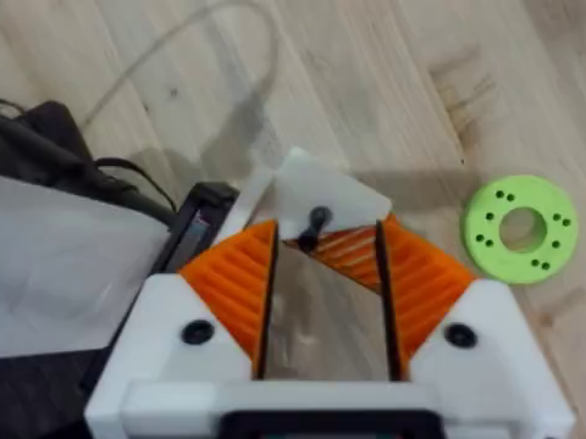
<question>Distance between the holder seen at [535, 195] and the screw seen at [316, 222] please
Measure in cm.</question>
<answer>23.4 cm</answer>
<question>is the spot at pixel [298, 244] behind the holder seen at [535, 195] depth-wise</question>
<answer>No</answer>
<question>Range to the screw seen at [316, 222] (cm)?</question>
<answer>19.5 cm</answer>
